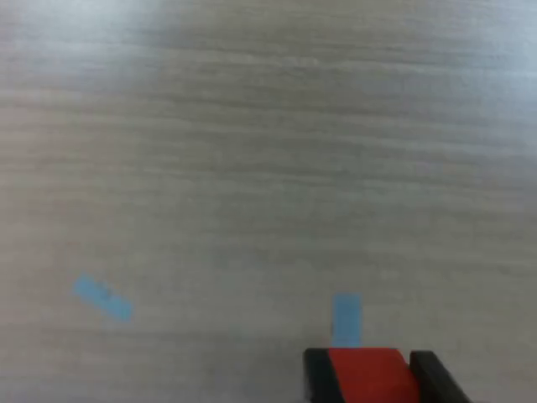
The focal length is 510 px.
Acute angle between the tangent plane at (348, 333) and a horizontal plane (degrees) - 1°
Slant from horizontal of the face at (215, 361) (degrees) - 0°
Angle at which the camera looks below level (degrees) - 78°
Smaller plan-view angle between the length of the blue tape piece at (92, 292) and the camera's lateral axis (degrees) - 34°
